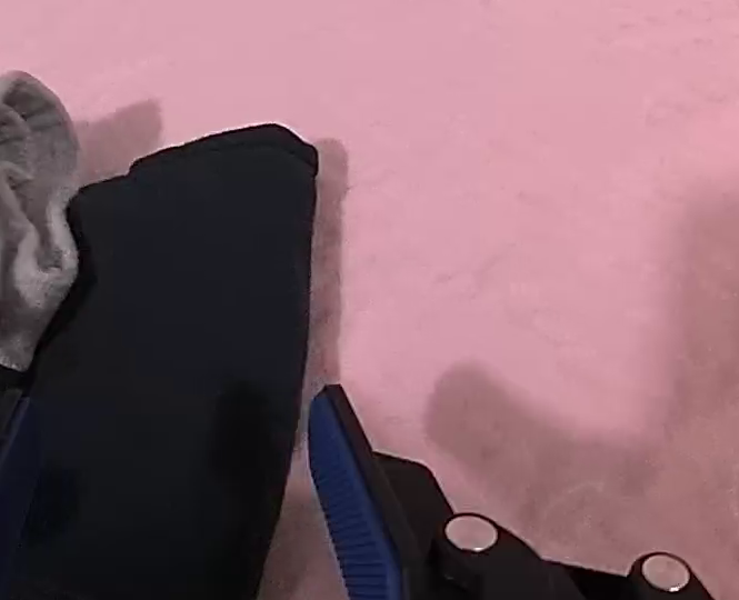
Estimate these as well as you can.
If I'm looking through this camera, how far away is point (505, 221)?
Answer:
18.4 centimeters
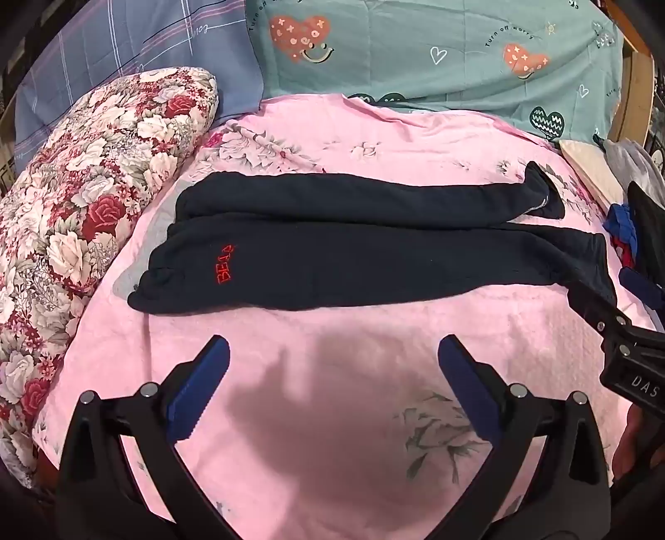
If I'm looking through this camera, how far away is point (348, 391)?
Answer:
17.4 centimeters
